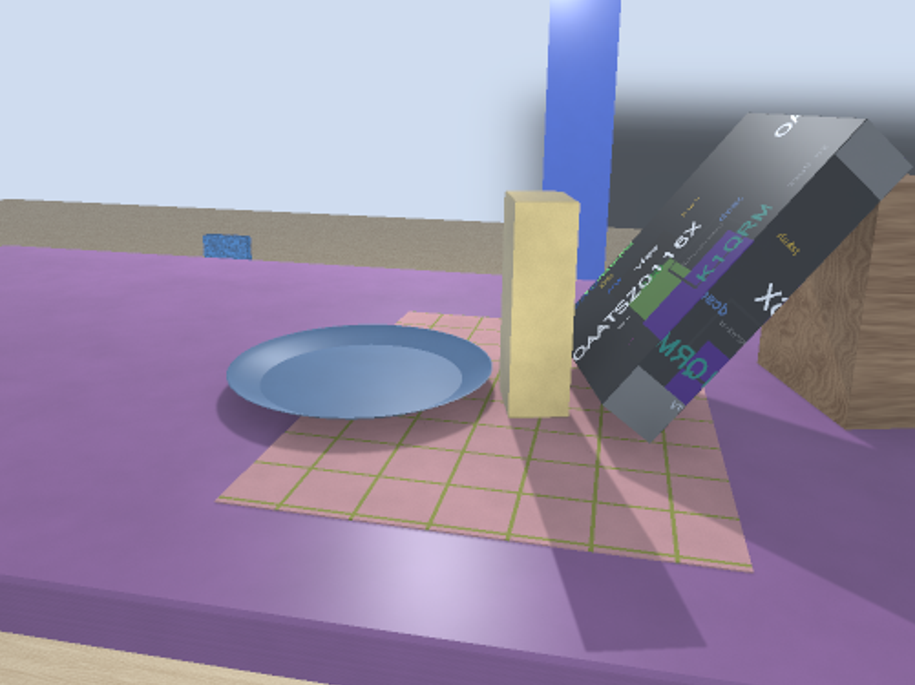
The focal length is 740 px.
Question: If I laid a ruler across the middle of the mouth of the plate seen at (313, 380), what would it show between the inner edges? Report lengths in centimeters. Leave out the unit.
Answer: 18

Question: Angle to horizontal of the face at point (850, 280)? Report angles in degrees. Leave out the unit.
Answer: 90

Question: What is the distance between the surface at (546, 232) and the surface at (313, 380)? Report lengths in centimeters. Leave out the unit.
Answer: 20

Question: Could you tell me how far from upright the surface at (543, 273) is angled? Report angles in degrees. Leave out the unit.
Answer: 0

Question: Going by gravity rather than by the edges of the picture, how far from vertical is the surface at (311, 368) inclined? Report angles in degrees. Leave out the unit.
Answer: 90

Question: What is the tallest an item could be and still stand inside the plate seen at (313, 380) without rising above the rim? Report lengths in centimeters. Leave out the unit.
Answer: 1

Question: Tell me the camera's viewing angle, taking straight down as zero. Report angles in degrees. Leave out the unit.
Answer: 71

